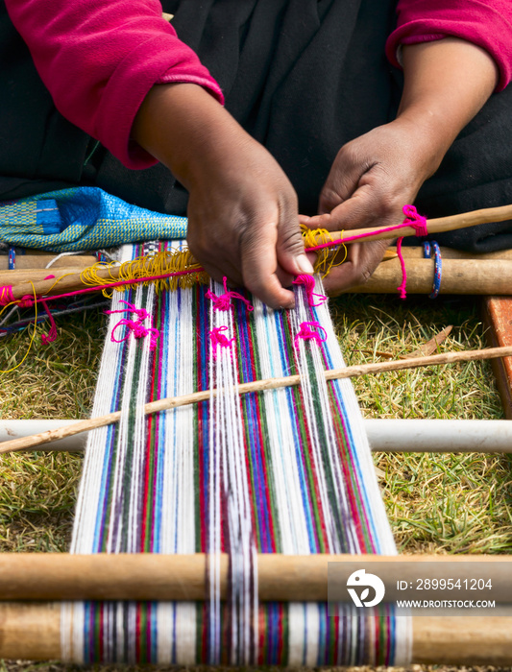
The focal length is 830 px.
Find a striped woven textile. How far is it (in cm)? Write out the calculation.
Location: (229, 485)
Opposite edges: (162, 243), (252, 663)
Apparent span = √((252 − 162)² + (663 − 243)²) = 430 px
Physical span ≈ 31.0 cm
Distance from the camera = focal length × physical span / apparent span = 830 × 31.0 / 430 = 59.8 cm
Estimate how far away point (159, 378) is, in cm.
68.5
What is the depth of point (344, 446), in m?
0.62
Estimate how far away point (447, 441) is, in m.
0.66
